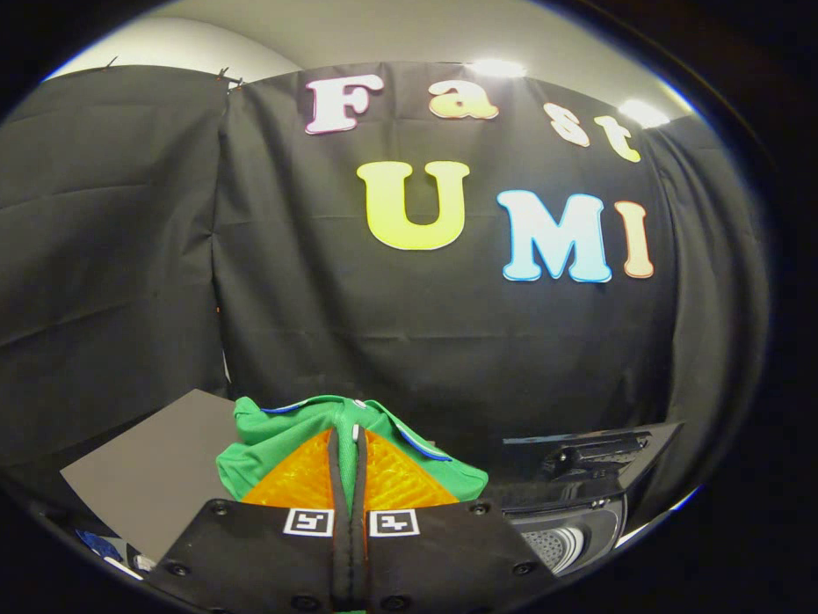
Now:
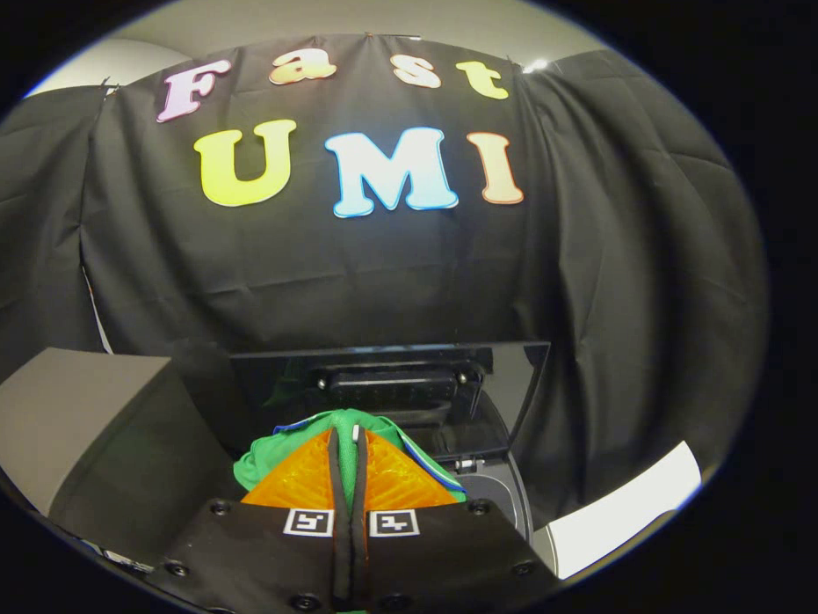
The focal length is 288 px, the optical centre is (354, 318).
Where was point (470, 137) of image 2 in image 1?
[617, 206]
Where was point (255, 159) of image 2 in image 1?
[425, 201]
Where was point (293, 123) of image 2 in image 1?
[466, 168]
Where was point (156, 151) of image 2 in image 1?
[309, 168]
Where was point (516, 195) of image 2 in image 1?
[648, 269]
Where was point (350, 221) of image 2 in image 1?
[516, 284]
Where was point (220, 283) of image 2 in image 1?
[378, 328]
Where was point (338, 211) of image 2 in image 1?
[508, 273]
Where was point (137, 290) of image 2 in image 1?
[275, 319]
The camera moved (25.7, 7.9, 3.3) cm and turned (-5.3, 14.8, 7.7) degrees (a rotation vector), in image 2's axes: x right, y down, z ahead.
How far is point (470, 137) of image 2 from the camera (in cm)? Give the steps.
In image 1: (617, 206)
Lens distortion: too large to triangulate
Depth ≈ 65.4 cm
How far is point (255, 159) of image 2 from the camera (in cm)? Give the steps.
In image 1: (425, 201)
Lens distortion: too large to triangulate
Depth ≈ 70.8 cm
